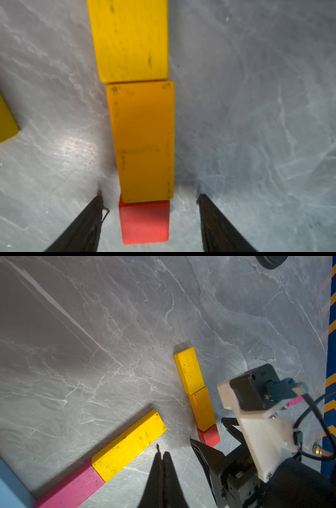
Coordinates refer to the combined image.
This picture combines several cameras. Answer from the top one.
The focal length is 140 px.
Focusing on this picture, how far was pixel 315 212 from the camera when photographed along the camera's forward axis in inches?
4.95

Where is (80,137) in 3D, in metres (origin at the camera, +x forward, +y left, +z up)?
(0.075, 0.051, -0.006)

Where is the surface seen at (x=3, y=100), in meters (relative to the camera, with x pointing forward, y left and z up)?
(0.062, 0.084, 0.012)

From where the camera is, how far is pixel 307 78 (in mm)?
85

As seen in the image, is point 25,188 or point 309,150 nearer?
point 25,188

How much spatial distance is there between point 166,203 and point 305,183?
10.2 centimetres

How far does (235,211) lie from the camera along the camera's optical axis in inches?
4.48

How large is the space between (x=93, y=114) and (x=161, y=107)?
0.126 feet

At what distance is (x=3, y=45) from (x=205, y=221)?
13.4 cm

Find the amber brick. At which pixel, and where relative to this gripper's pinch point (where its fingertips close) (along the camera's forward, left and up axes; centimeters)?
[143,141], offset (-2.9, 0.1, 4.2)

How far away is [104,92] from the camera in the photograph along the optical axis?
0.070m

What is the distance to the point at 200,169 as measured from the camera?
0.096 metres

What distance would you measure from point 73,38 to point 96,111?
0.033 metres

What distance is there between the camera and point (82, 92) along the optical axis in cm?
6.8

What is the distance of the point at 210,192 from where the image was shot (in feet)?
0.340

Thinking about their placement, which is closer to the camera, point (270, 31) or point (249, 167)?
point (270, 31)

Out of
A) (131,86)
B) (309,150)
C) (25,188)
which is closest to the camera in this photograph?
(131,86)

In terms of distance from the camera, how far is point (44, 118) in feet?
0.224
